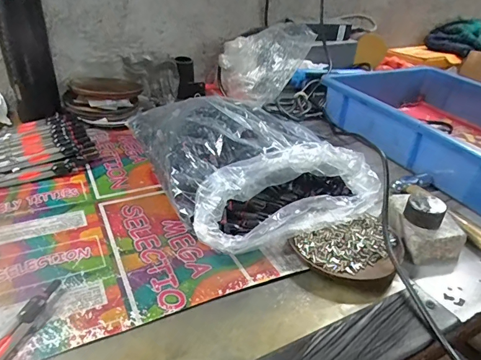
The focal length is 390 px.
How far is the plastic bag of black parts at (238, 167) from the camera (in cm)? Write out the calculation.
Edge pixels: (156, 176), (378, 176)
True span ≈ 28.3 cm
Span in the image = 378 − 156 = 222 px
Distance from the camera = focal length × true span / span in the image = 390 × 28.3 / 222 = 49.7 cm
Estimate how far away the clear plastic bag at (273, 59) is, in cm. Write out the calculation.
Edge pixels: (218, 56), (306, 56)
True span ≈ 15.7 cm
Span in the image = 306 − 218 = 88 px
Distance from the camera = focal length × true span / span in the image = 390 × 15.7 / 88 = 69.6 cm
